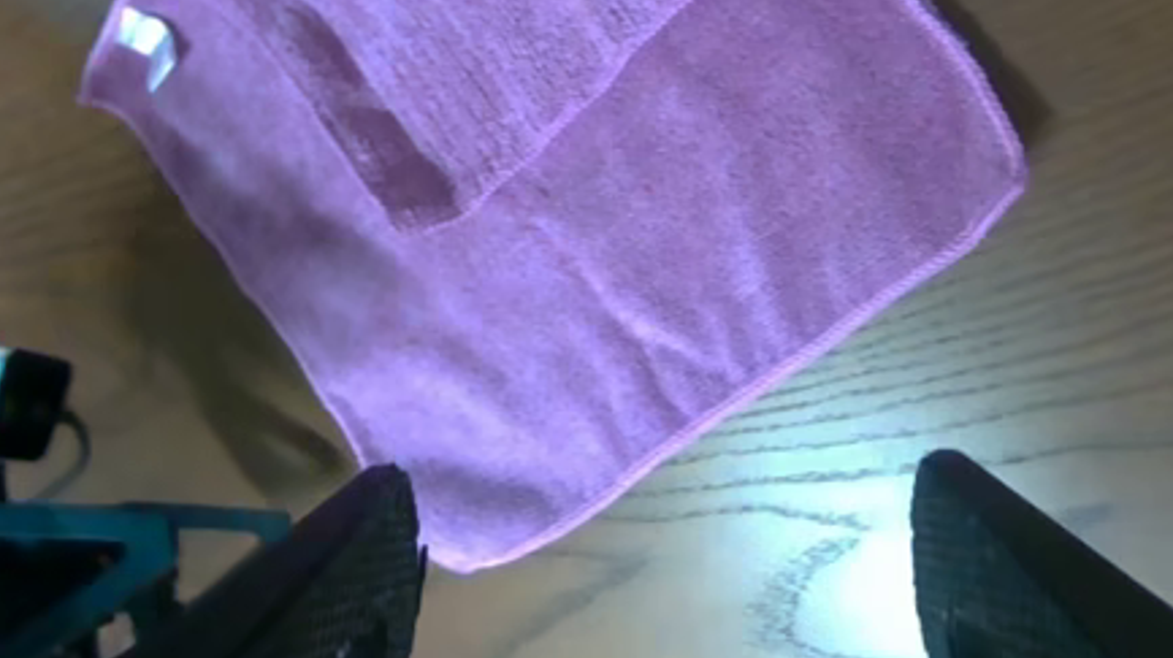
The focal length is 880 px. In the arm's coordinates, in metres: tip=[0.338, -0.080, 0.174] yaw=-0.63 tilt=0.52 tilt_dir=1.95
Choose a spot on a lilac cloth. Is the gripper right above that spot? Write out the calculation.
Lilac cloth: pixel (575, 134)
Where the gripper would land: (919, 234)
Error right in the picture ≈ -0.116 m
Error up in the picture ≈ 0.024 m
Picture right, in the arm's axes = (cos(yaw), sin(yaw)) = (cos(-0.63), sin(-0.63)) = (0.808, -0.589)
Picture up, in the arm's axes = (-sin(yaw), cos(yaw)) = (0.589, 0.808)
Move = error right * picture right + error up * picture up = -0.116 * (0.808, -0.589) + 0.024 * (0.589, 0.808) = (-0.080, 0.088) m
Goal = tip + move = (0.338, -0.080) + (-0.080, 0.088) = (0.258, 0.008) m
Length of the move = sqrt((-0.080)^2 + 0.088^2) = 0.119 m
Lined up (within 0.02 m)? 0.119 >= 0.02, so no
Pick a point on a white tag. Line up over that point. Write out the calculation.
White tag: pixel (147, 39)
Where the gripper would land: (919, 234)
Error right in the picture ≈ -0.332 m
Error up in the picture ≈ 0.056 m
Picture right, in the arm's axes = (cos(yaw), sin(yaw)) = (cos(-0.63), sin(-0.63)) = (0.808, -0.589)
Picture up, in the arm's axes = (-sin(yaw), cos(yaw)) = (0.589, 0.808)
Move = error right * picture right + error up * picture up = -0.332 * (0.808, -0.589) + 0.056 * (0.589, 0.808) = (-0.235, 0.241) m
Goal = tip + move = (0.338, -0.080) + (-0.235, 0.241) = (0.103, 0.161) m
Length of the move = sqrt((-0.235)^2 + 0.241^2) = 0.337 m
Lined up before the move (within 0.02 m)? 0.337 >= 0.02, so no
